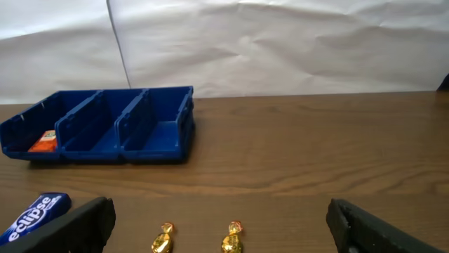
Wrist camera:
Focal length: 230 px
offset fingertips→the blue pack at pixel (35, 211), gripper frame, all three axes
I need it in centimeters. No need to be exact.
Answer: Left by 24 centimeters, down by 15 centimeters, forward by 12 centimeters.
